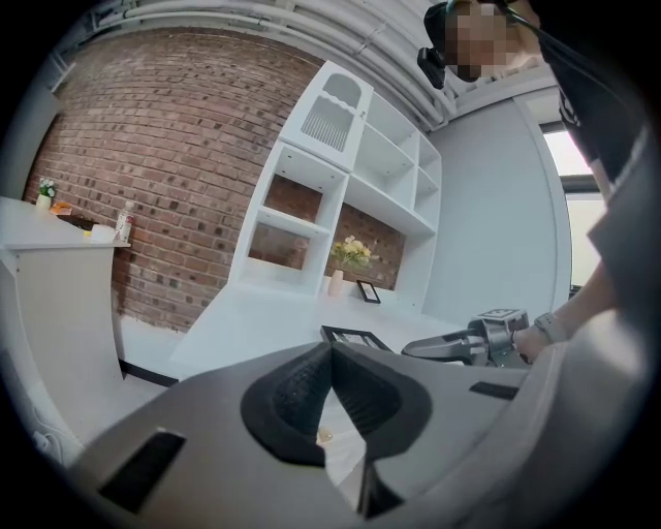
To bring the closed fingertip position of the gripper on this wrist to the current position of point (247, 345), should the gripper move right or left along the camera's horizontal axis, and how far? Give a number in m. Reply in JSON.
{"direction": "left", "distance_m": 0.116}

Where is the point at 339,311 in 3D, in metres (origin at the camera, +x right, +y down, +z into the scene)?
(0.029, 0.149, 0.474)

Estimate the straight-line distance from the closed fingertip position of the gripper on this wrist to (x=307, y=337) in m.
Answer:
0.167

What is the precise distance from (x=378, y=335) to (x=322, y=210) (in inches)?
21.62

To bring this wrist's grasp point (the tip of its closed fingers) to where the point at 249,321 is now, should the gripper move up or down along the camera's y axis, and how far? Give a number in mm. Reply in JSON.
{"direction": "down", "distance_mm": 46}

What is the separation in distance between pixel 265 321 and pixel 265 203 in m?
0.626

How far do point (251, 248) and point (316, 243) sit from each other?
1.065ft

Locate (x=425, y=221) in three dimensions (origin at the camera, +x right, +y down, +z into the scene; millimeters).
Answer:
(536, -238, 786)

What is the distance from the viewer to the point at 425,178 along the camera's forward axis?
31.74 inches

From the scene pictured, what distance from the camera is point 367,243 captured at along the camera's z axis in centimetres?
101.0

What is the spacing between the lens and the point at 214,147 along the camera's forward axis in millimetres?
556

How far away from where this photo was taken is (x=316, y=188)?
710mm

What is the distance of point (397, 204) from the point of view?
68.4cm

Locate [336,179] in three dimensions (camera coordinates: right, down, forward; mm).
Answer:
(25, -341, 583)

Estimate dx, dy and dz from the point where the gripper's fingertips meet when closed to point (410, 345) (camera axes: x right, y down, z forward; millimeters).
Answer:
(103, 59, 76)

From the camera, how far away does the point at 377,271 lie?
1.074 m

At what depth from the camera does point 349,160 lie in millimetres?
534

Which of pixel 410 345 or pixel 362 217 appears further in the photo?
pixel 362 217

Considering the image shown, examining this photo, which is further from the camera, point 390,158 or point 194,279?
point 390,158

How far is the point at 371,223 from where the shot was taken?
3.315 feet

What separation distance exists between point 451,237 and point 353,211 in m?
0.807

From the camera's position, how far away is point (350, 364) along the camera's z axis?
8.4 cm

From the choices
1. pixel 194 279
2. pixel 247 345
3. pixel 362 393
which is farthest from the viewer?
pixel 194 279

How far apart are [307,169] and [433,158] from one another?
1.012 meters

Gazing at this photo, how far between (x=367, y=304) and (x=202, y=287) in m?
0.792

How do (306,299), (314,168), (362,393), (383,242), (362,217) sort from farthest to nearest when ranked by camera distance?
(383,242)
(362,217)
(314,168)
(306,299)
(362,393)

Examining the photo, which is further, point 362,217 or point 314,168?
point 362,217
